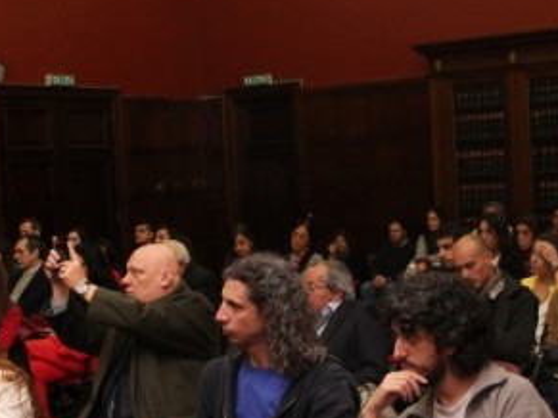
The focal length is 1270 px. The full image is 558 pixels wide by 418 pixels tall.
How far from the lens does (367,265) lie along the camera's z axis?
12609 mm

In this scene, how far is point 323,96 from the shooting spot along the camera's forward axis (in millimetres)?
13771

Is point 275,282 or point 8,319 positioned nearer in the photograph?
point 275,282

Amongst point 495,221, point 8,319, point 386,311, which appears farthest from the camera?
point 495,221

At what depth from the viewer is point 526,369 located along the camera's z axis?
17.7 ft

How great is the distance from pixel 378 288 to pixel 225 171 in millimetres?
5204

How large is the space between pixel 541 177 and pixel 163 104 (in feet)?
14.4

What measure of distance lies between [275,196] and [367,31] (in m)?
2.08

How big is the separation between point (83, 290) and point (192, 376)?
54 cm

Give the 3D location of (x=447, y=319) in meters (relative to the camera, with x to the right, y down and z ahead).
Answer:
(0.43, 0.29, 3.31)

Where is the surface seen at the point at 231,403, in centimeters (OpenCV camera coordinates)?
(-14, 57, 370)

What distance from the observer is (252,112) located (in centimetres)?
1442

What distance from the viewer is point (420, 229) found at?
13.2 meters

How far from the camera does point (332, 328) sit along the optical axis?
555 centimetres

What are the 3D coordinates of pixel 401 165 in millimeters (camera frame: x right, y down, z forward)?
(1255, -440, 13285)

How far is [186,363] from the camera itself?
194 inches

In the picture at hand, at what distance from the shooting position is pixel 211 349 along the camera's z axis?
491 centimetres

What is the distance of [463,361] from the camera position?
3.32 meters

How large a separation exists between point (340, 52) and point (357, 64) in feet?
0.80

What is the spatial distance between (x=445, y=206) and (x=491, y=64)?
1.43 m

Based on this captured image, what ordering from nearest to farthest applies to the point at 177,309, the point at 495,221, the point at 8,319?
the point at 177,309 < the point at 8,319 < the point at 495,221

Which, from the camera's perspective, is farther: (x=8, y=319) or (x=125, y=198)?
(x=125, y=198)

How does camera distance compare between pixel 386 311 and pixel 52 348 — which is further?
pixel 52 348
